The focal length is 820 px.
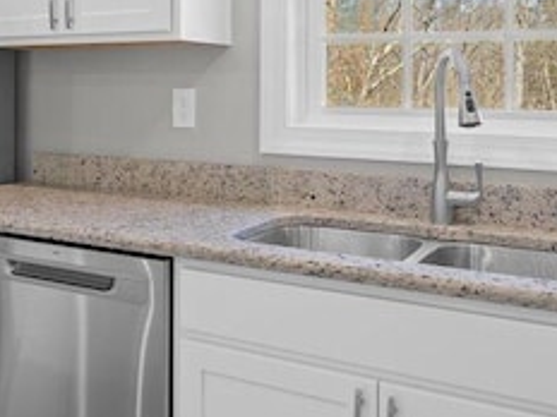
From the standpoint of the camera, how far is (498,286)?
1.57 meters

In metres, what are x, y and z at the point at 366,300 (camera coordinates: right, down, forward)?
(0.16, 0.18, 1.69)

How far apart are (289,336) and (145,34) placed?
3.26ft

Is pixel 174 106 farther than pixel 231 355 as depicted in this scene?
Yes

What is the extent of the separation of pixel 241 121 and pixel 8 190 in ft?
2.67

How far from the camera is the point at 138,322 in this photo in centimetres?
192

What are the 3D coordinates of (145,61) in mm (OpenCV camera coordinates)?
(-446, -494, 2664)

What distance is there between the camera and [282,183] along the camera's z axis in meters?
2.49

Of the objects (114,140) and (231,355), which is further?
(114,140)

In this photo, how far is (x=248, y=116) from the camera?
8.29ft

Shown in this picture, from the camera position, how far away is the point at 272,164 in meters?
2.51

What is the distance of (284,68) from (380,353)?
1.05 meters

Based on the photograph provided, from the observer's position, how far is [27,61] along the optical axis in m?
2.86

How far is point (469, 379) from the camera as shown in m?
1.63

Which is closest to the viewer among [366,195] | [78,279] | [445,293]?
[445,293]

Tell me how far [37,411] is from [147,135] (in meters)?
0.99

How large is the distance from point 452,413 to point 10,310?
3.61 feet

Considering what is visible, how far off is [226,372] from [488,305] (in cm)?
58

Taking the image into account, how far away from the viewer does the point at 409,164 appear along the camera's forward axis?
2.34 metres

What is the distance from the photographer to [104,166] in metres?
2.75

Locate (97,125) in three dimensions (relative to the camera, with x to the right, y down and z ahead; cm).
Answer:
(-63, -29, 277)

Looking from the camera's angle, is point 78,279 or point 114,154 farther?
point 114,154

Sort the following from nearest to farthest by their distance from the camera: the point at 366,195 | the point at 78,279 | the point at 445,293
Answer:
the point at 445,293 → the point at 78,279 → the point at 366,195
